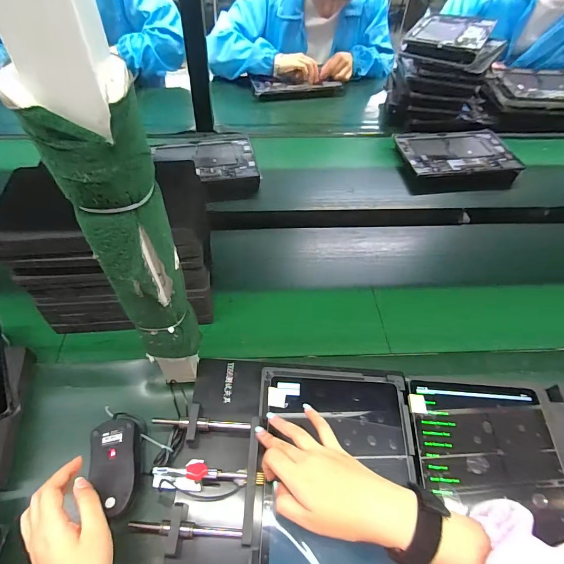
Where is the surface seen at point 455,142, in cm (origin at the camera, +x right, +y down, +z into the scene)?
(41.3, -32.2, 92.2)

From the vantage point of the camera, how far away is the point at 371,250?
69.1cm

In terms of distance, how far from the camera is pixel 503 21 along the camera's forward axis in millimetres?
1215

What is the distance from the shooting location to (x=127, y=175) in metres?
0.226

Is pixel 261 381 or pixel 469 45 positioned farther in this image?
pixel 469 45

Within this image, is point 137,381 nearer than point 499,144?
Yes

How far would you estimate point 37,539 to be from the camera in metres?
0.256

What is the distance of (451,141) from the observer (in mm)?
928

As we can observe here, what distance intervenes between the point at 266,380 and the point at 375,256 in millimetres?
348

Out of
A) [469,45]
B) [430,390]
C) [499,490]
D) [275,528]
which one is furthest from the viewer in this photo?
[469,45]

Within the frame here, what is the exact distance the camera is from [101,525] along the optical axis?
0.273 metres

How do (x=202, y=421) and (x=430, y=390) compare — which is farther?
(x=430, y=390)

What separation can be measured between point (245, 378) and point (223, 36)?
3.486 feet

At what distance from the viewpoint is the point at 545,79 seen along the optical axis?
1.046 metres

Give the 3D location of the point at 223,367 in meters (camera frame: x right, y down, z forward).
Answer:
(-0.084, 0.125, 0.472)

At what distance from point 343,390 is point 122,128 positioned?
0.369m

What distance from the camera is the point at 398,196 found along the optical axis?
81.6cm

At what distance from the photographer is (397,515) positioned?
272mm

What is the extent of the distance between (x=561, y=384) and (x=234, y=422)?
452mm

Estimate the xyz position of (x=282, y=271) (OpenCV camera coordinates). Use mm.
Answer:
(-3, -12, 645)

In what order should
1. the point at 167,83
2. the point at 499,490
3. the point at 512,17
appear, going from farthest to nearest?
the point at 167,83, the point at 512,17, the point at 499,490

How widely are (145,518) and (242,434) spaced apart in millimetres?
142

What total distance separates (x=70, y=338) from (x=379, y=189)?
694 millimetres
